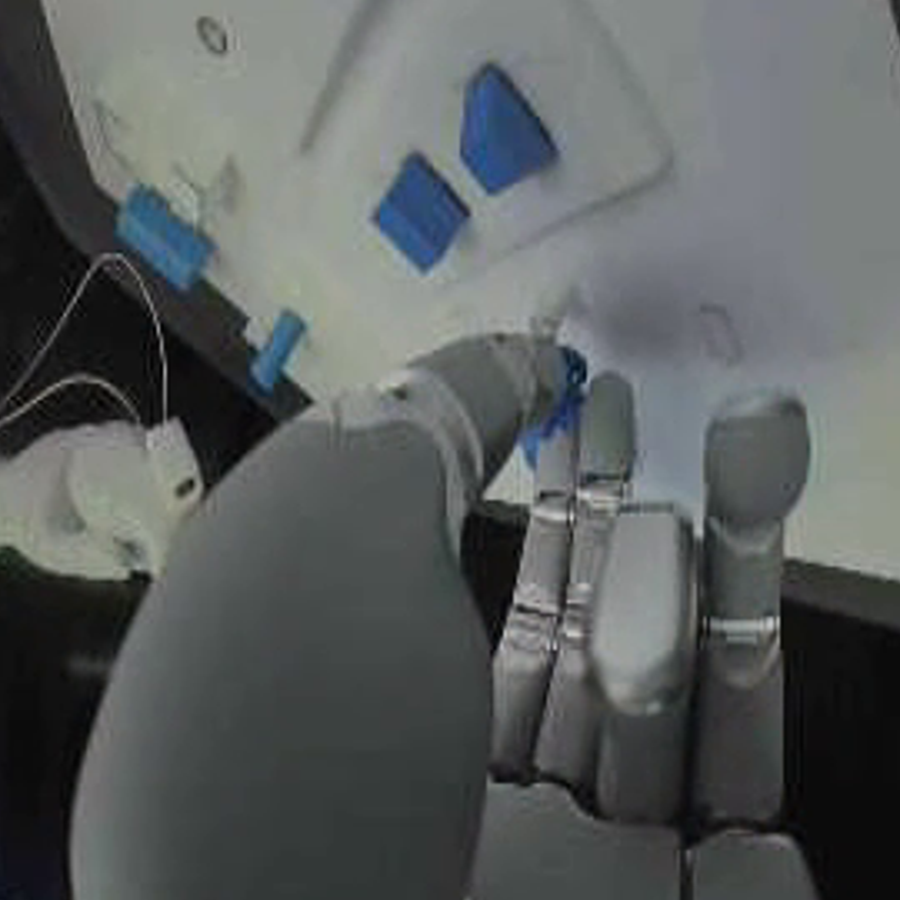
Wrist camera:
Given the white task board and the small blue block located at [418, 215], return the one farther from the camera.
small blue block

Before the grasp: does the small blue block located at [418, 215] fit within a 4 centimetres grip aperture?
Yes.

